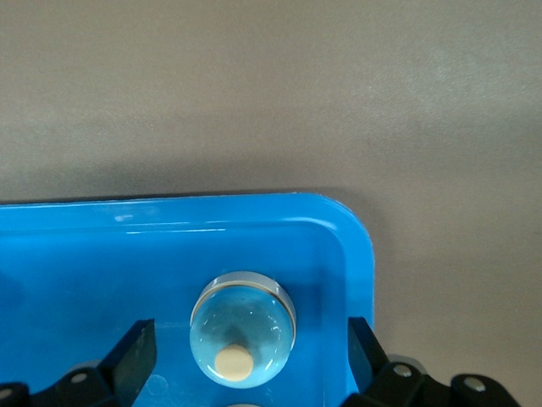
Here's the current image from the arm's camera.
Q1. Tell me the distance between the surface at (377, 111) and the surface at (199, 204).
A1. Close to 10.8 cm.

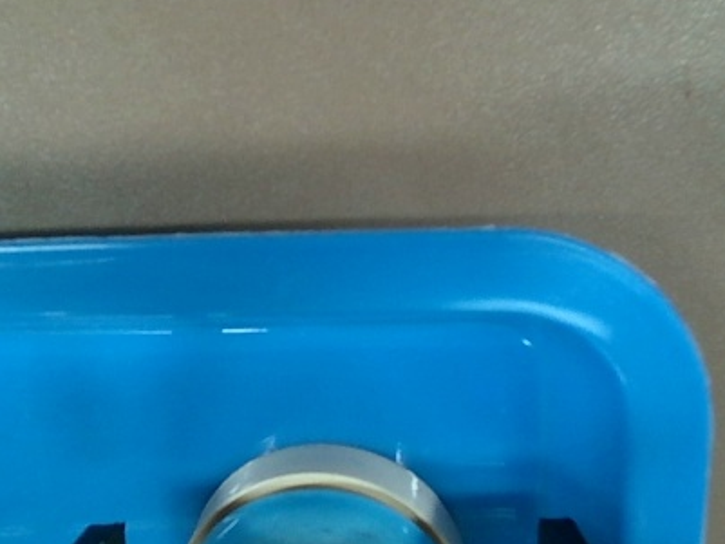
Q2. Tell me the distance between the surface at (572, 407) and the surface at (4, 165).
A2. Close to 12.9 cm.

